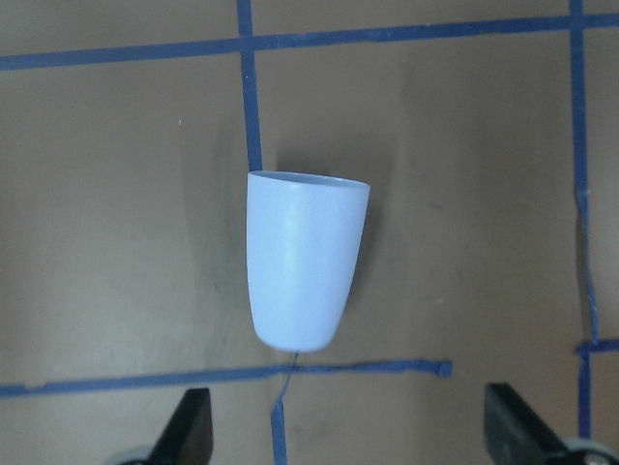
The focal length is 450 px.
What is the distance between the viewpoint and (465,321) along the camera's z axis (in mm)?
339

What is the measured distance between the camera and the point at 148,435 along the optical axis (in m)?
0.34

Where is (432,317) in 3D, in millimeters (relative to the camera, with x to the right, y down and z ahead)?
(92, 62, 339)

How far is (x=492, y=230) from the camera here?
334 millimetres

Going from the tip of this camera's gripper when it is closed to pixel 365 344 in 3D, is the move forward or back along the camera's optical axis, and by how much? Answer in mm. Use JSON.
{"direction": "forward", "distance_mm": 180}

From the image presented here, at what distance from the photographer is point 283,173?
320 millimetres

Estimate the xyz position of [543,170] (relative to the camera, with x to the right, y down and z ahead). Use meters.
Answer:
(0.171, -0.047, 0.331)

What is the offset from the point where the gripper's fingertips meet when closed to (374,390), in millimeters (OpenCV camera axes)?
(37, 62, 183)

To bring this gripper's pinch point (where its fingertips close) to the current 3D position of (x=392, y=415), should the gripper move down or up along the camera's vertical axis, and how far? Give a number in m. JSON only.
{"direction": "down", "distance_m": 0.081}

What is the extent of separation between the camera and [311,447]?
0.35m

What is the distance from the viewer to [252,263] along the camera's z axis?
0.929 ft

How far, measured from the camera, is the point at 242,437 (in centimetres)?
34.6

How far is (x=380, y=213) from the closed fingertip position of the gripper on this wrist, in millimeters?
191

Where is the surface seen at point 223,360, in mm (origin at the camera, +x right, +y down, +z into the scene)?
(-66, 96, 341)

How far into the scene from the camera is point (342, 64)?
32.3 cm

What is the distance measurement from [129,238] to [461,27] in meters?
0.29

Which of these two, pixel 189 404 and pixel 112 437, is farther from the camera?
pixel 112 437

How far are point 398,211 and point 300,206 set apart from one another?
0.333 ft

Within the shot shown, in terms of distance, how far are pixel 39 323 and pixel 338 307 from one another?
228 mm

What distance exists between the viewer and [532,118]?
0.33 meters

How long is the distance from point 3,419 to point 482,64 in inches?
17.62

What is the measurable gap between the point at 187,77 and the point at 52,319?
0.21m

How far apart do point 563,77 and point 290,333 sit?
267mm

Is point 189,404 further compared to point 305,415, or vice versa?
point 305,415
